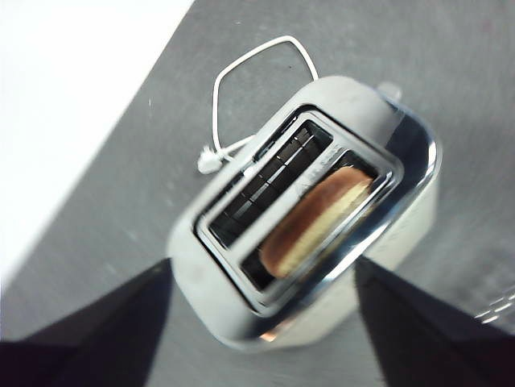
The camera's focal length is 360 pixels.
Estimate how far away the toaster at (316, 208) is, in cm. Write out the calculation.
True span ≈ 24.7 cm
Endpoints: (205, 325), (410, 112)
Apparent span = √((410 - 205)² + (325 - 112)²) = 296 px
Depth = focal length · true span / apparent span = 360 · 24.7 / 296 = 30.0 cm
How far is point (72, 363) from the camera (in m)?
0.07
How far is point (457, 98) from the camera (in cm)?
47.1
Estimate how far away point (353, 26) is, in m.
0.56
